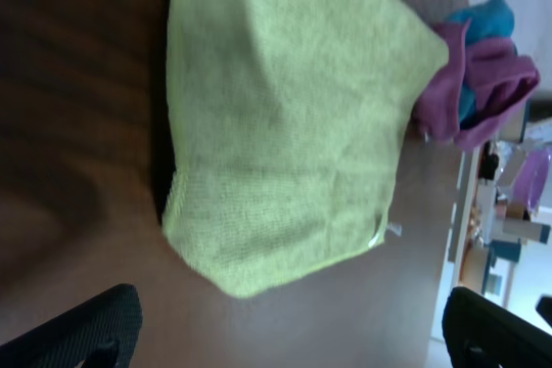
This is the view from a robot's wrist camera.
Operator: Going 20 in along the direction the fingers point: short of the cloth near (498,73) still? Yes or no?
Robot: no
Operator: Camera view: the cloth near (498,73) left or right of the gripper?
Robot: right
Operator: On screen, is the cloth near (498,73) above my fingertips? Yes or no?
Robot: yes
